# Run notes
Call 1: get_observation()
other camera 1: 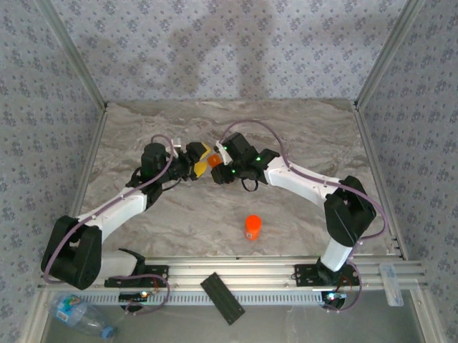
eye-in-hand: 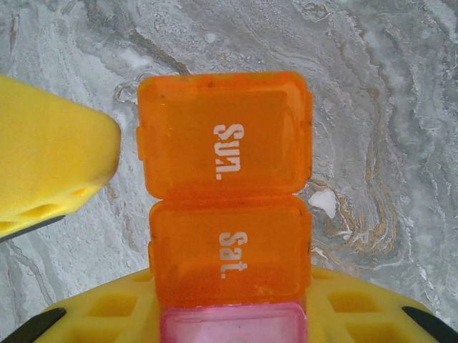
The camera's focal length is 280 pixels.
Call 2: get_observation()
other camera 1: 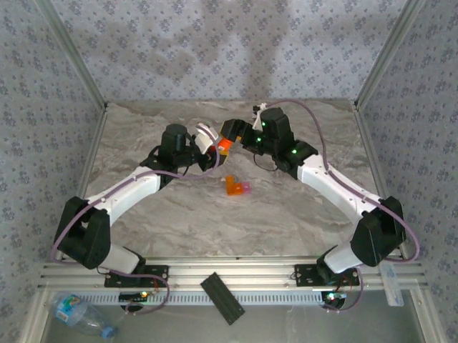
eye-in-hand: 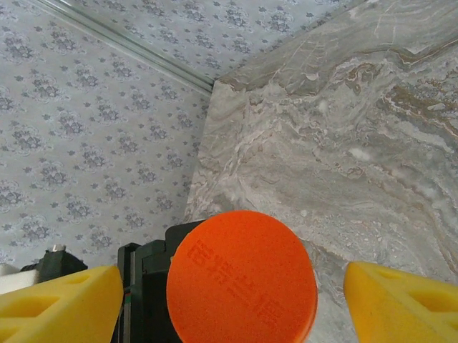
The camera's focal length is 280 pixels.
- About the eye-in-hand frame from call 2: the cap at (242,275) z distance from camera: 8.6cm.
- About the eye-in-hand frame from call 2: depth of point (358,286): 8.5cm.
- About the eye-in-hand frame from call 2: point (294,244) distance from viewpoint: 8.9cm.
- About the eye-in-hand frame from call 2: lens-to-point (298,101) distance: 49.0cm.
